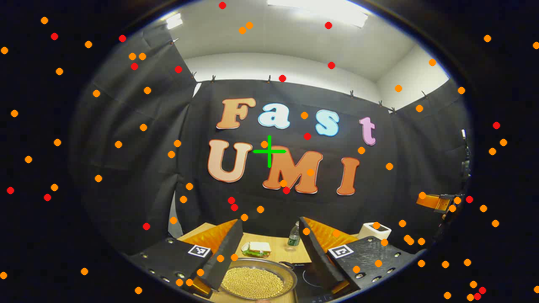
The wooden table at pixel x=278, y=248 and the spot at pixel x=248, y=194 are 44 cm apart.
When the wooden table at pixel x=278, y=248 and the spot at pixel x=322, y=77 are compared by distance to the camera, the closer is the wooden table at pixel x=278, y=248.
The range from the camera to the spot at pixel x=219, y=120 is 94 cm.
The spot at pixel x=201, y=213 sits 84 cm from the camera.
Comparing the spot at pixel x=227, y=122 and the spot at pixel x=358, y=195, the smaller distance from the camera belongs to the spot at pixel x=358, y=195.
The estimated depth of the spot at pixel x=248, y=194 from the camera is 84 cm.
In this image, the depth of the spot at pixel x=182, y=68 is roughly 77 cm.
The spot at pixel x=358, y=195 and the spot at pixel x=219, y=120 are 116 cm apart.
